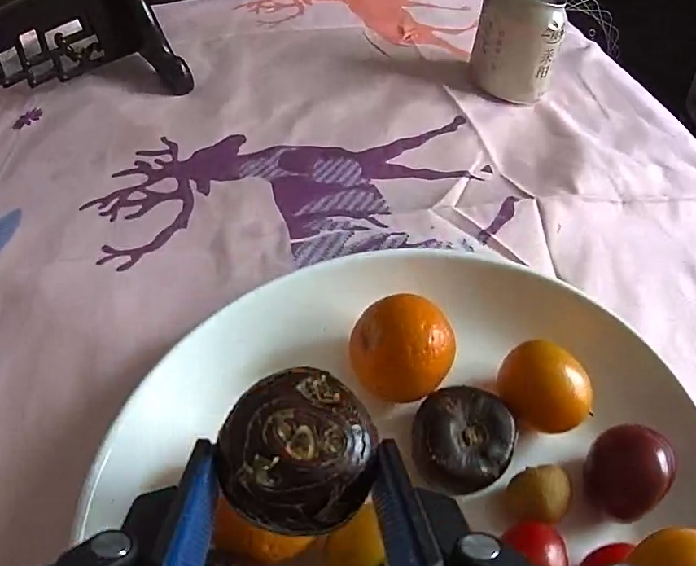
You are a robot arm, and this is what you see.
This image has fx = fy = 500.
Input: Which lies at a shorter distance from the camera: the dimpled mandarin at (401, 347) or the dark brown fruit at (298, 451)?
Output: the dark brown fruit
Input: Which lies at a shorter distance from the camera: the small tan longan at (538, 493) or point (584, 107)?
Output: the small tan longan at (538, 493)
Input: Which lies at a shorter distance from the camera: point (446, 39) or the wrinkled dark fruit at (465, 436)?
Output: the wrinkled dark fruit at (465, 436)
